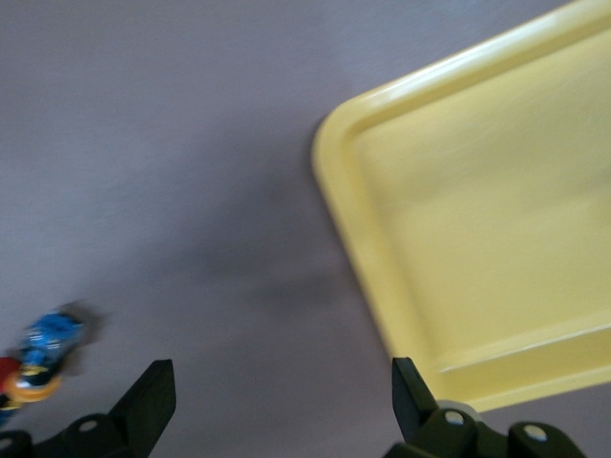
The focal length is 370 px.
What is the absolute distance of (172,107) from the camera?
267 millimetres

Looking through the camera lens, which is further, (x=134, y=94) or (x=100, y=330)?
(x=100, y=330)

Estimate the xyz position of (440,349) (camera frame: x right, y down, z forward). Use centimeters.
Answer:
(11.4, 10.3, 31.6)

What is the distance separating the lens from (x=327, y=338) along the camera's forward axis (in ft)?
1.05

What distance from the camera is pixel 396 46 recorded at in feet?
0.79

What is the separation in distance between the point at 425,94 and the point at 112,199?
0.813ft

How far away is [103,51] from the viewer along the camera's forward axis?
258 mm

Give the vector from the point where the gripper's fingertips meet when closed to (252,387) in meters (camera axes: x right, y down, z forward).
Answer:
(-0.041, 0.088, 0.183)

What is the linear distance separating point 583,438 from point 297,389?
265 millimetres

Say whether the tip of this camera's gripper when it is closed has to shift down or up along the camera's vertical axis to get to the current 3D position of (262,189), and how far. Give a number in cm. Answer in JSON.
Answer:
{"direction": "up", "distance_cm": 9.1}

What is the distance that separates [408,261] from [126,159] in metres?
0.23

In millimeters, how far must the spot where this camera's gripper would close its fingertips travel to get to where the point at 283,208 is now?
144

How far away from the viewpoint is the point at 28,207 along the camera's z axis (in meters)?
0.30

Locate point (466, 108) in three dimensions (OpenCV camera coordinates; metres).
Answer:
(0.108, -0.083, 0.250)

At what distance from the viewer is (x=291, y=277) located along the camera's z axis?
0.998ft

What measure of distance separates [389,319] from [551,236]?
0.449 ft

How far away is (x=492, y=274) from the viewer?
289 mm

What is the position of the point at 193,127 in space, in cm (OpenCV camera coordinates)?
(-8.4, -7.6, 27.0)

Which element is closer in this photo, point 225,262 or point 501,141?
point 501,141

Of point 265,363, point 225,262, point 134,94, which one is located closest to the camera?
point 134,94

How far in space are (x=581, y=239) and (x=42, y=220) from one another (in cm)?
42.9

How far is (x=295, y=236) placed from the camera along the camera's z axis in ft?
0.96

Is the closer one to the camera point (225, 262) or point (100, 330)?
point (225, 262)

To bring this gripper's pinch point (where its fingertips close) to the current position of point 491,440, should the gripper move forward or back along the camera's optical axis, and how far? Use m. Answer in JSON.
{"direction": "back", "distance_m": 0.063}

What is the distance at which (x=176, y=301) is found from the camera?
32.2cm

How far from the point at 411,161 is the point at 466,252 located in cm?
8.4

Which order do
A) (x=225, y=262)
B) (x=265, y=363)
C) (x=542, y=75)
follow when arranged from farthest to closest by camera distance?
(x=265, y=363), (x=225, y=262), (x=542, y=75)
